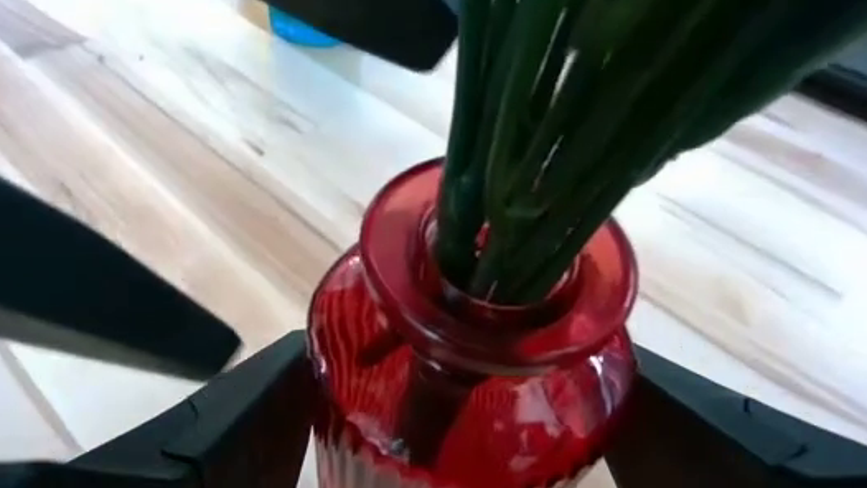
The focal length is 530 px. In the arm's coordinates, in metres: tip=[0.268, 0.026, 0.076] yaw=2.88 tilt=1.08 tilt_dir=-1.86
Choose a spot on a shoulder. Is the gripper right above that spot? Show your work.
Shoulder: at (335, 417)
Where the gripper would land: (451, 352)
Offset right in the image ~ -0.021 m
Offset up in the image ~ -0.022 m
Image right, in the arm's axes = (cos(yaw), sin(yaw)) = (cos(2.88), sin(2.88)) = (-0.966, 0.259)
Image up, in the arm's axes = (-sin(yaw), cos(yaw)) = (-0.259, -0.966)
Move = offset right * image right + offset up * image up = -0.021 * (-0.966, 0.259) + (-0.022) * (-0.259, -0.966) = (0.026, 0.016) m
Target = tip + move = (0.268, 0.026) + (0.026, 0.016) = (0.294, 0.042) m
Distance to move = sqrt(0.026**2 + 0.016**2) = 0.031 m
Lined up (within 0.02 m)? 0.031 >= 0.02, so no
